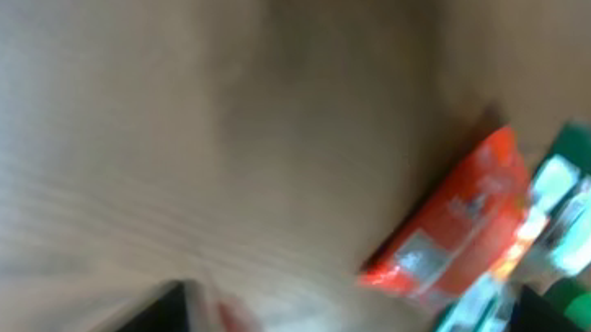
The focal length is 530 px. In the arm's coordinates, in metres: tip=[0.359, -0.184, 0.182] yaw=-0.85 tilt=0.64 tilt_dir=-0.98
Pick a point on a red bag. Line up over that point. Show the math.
Red bag: pixel (459, 241)
Going straight down, the gripper lands at: (80, 18)
Offset right in the image ≈ 0.222 m
Offset up in the image ≈ -0.217 m
Image right, in the arm's axes = (cos(yaw), sin(yaw)) = (cos(-0.85), sin(-0.85)) = (0.660, -0.751)
Image up, in the arm's axes = (-sin(yaw), cos(yaw)) = (0.751, 0.660)
Move = offset right * image right + offset up * image up = 0.222 * (0.660, -0.751) + (-0.217) * (0.751, 0.660) = (-0.016, -0.310) m
New position = tip + move = (0.359, -0.184) + (-0.016, -0.310) = (0.343, -0.494) m
Distance to move = sqrt((-0.016)^2 + (-0.310)^2) = 0.310 m
Lined up before moving (within 0.02 m)? 0.310 >= 0.02, so no
